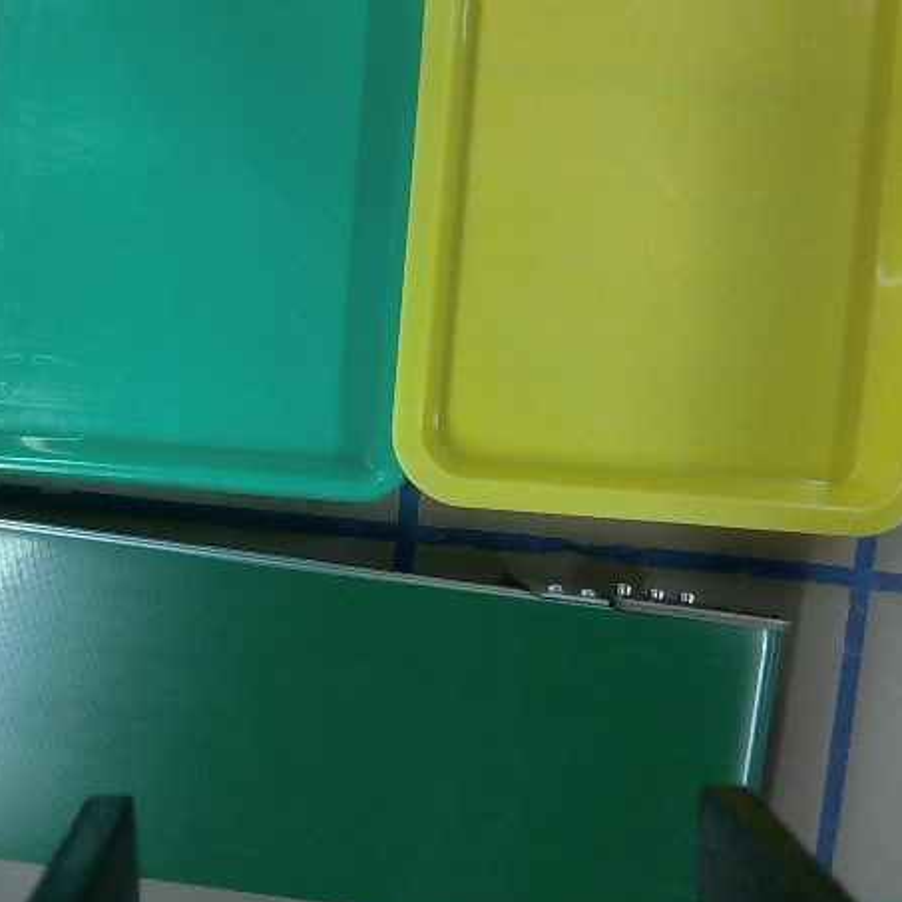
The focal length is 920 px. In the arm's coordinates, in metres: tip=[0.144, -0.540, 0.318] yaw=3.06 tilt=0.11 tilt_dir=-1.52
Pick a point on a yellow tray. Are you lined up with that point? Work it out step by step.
Yellow tray: pixel (676, 261)
Spot straight below the gripper: (380, 617)
Gap right in the image ≈ 0.154 m
Gap up in the image ≈ 0.172 m
Image right, in the arm's axes = (cos(yaw), sin(yaw)) = (cos(3.06), sin(3.06)) = (-0.997, 0.082)
Image up, in the arm's axes = (-sin(yaw), cos(yaw)) = (-0.082, -0.997)
Move = gap right × image right + gap up × image up = 0.154 × (-0.997, 0.082) + 0.172 × (-0.082, -0.997) = (-0.168, -0.159) m
New position = tip + move = (0.144, -0.540) + (-0.168, -0.159) = (-0.024, -0.699) m
Distance to move = √((-0.168)² + (-0.159)²) = 0.231 m
Lined up (within 0.02 m)? 0.231 ≥ 0.02, so no
